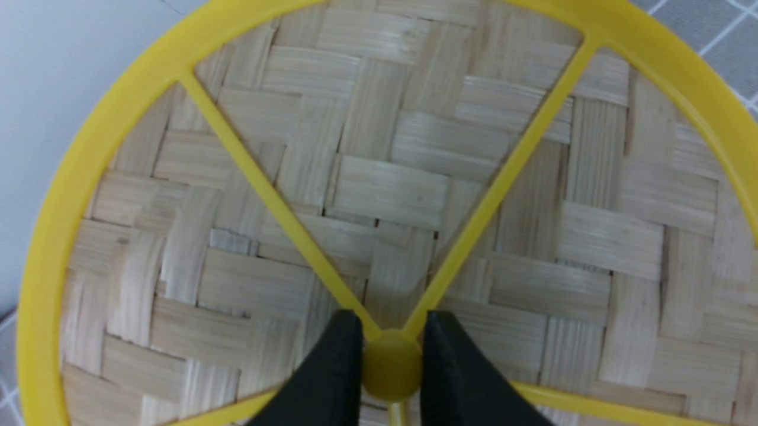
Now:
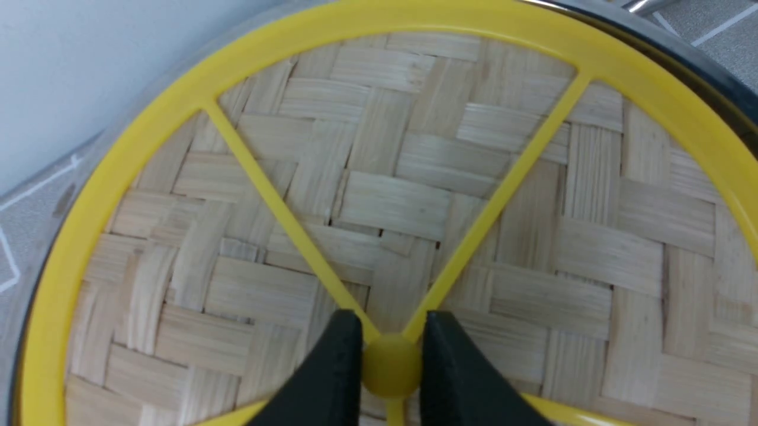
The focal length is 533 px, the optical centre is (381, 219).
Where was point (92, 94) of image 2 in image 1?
hidden
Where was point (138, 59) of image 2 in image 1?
hidden
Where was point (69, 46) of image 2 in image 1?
hidden
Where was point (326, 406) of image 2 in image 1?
on the gripper
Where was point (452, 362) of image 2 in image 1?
on the gripper
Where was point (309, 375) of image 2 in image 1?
on the gripper
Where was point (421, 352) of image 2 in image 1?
on the gripper
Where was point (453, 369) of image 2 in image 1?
on the gripper
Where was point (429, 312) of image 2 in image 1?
on the gripper
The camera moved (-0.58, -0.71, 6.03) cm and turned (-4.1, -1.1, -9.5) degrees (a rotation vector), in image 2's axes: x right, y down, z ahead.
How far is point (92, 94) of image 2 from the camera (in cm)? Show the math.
In image 1: hidden, so can't triangulate
Estimated depth ≈ 25.5 cm
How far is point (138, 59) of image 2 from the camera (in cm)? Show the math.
In image 1: hidden, so can't triangulate
Estimated depth ≈ 25.4 cm
